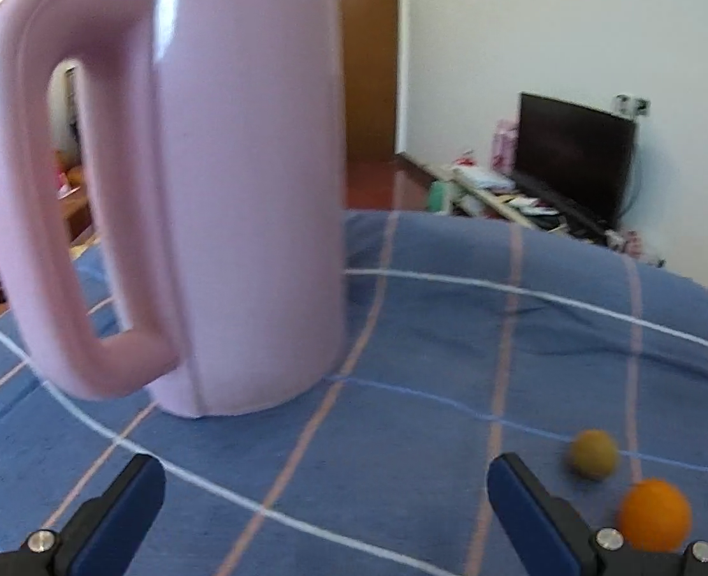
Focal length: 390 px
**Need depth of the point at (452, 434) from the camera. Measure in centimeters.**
18 centimeters.

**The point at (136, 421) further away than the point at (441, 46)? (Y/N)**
N.

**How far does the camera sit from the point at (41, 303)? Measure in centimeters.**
9 centimeters.

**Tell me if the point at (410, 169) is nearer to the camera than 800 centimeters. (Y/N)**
Y.

